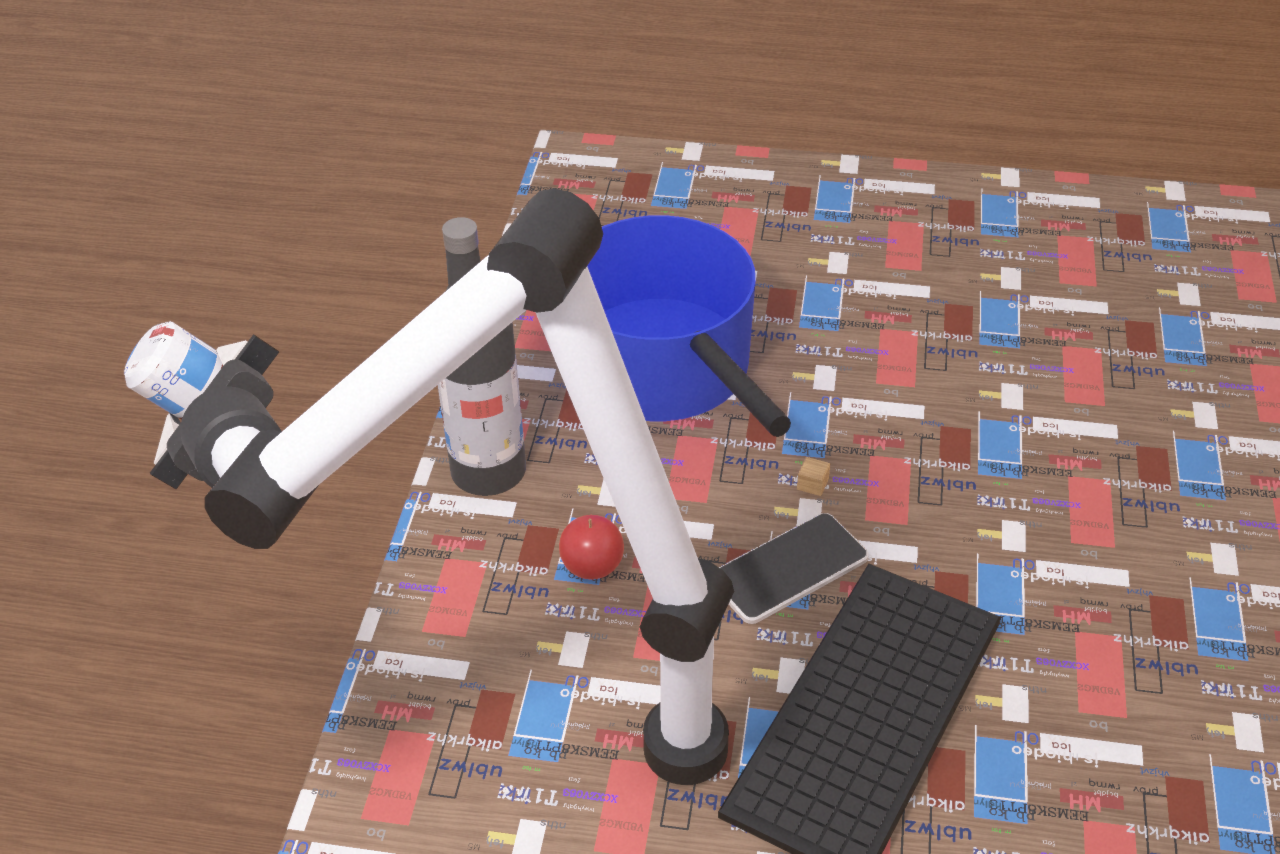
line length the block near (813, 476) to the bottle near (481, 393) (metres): 0.33
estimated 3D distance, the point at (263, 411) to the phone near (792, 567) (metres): 0.55
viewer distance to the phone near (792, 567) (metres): 1.45
